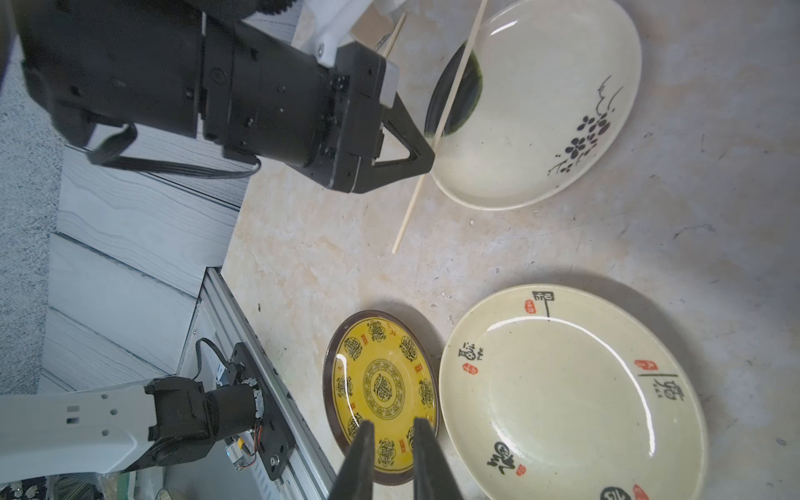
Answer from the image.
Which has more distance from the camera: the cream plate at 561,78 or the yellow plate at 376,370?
The yellow plate

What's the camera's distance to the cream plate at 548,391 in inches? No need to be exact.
8 inches

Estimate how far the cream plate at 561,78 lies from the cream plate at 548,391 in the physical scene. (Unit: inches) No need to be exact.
8 inches

